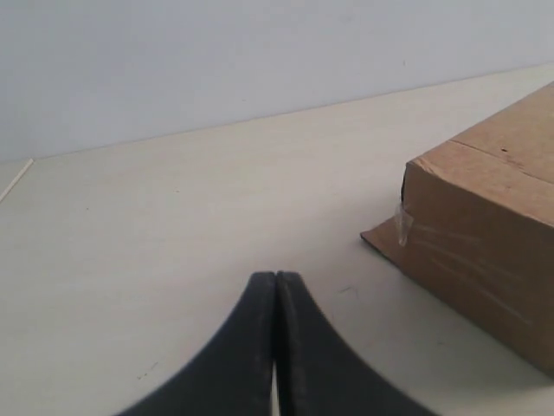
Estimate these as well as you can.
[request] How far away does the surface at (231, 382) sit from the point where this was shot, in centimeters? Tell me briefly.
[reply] 7 centimetres from the camera.
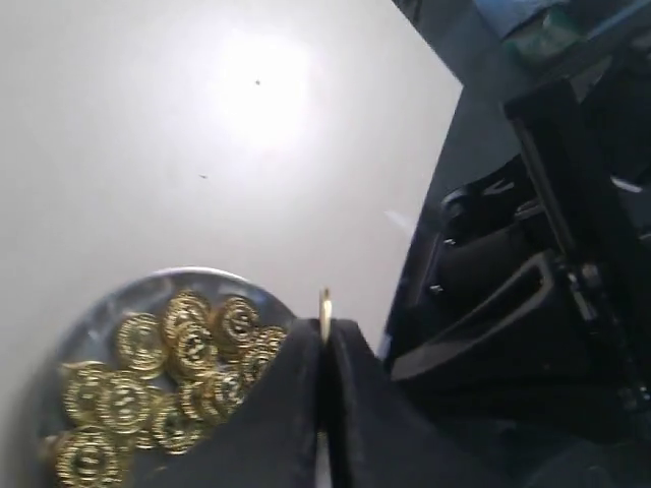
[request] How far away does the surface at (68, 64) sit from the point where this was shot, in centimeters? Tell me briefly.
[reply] 36 centimetres from the camera.
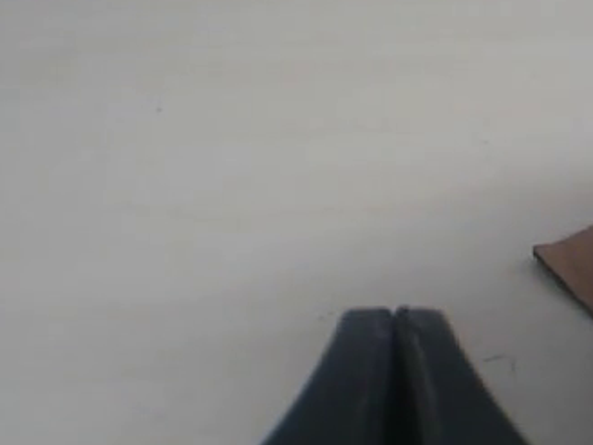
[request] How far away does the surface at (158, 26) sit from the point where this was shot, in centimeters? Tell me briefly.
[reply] 63 centimetres from the camera.
